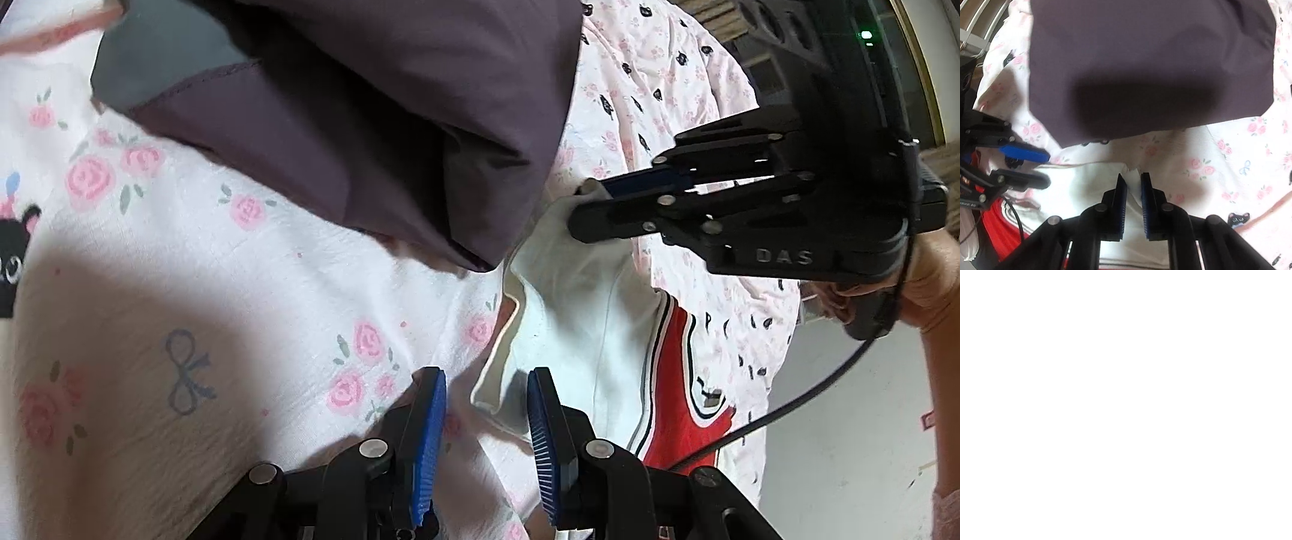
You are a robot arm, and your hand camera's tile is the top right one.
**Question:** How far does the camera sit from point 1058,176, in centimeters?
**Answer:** around 18.8 centimeters

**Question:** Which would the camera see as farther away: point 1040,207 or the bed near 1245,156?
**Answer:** point 1040,207

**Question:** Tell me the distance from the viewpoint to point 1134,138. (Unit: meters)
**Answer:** around 0.179 meters

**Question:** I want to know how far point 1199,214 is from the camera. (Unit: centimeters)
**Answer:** around 16.8 centimeters

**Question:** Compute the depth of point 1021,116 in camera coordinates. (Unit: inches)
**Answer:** around 7.4 inches

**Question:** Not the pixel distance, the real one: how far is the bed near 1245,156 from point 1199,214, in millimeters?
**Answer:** around 101 millimeters

